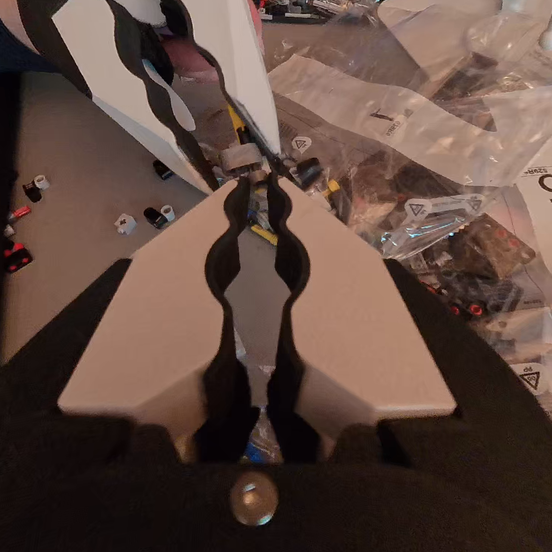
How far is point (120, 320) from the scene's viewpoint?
0.258ft

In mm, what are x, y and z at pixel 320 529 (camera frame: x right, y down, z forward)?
(5, 29, 52)

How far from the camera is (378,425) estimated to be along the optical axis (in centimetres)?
6.7

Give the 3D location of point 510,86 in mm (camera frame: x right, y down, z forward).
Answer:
(162, -134, 270)

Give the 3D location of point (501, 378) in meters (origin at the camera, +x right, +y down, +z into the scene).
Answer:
(0.038, 0.016, 0.074)

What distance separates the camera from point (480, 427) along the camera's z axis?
6.7 centimetres

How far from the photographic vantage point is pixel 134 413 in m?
0.07

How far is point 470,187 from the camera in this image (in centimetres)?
21.5

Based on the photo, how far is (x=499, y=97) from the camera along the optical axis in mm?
244

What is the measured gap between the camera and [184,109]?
0.20 m

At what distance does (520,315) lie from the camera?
19.7 centimetres

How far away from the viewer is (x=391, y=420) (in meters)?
0.07
